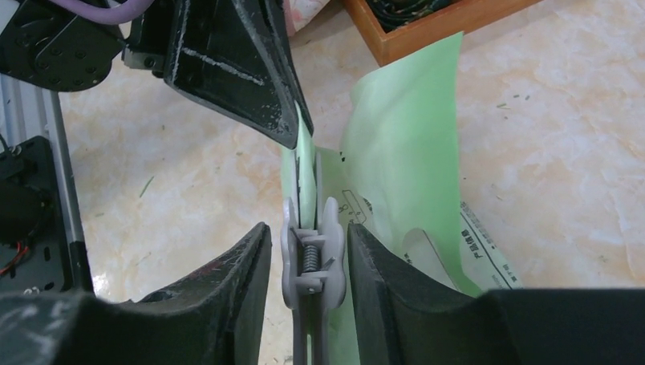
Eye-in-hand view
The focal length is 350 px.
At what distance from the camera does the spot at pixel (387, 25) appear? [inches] 13.7 in.
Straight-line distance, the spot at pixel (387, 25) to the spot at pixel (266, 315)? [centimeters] 30.5 cm.
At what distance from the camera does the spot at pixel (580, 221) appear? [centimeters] 29.6 cm.
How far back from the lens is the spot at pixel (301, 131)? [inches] 6.8 in.
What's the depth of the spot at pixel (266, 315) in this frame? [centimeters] 31.5 cm.
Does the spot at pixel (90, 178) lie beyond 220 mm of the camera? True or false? True.
